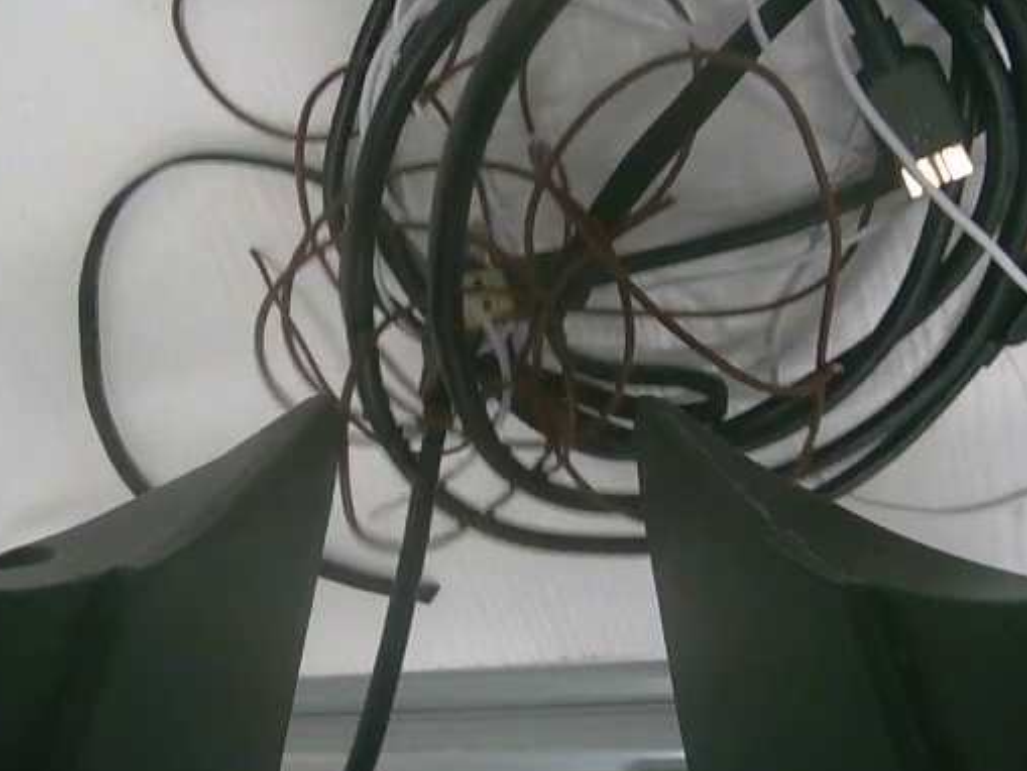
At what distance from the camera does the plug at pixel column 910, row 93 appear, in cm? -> About 16.4 centimetres.
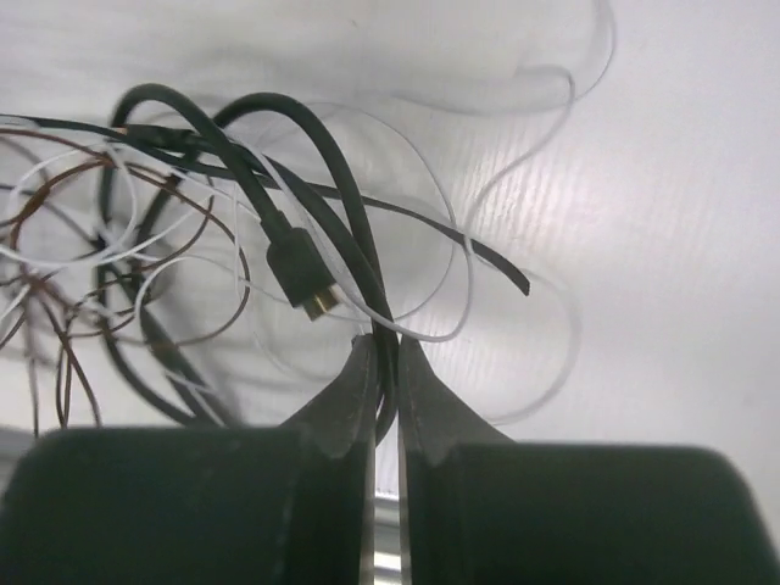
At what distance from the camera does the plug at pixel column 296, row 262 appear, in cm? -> About 13.4 centimetres.
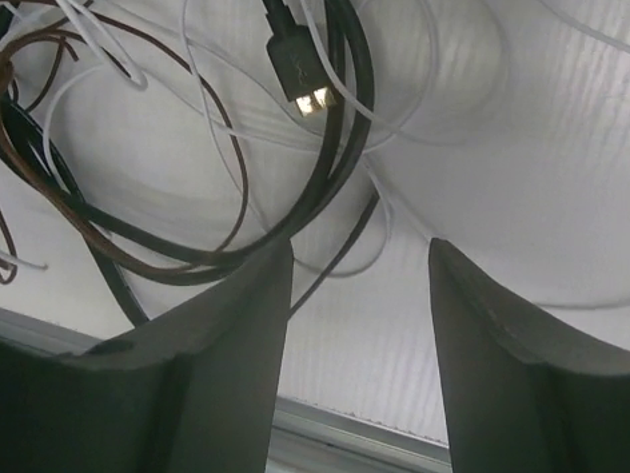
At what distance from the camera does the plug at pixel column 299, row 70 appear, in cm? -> About 16.1 centimetres.
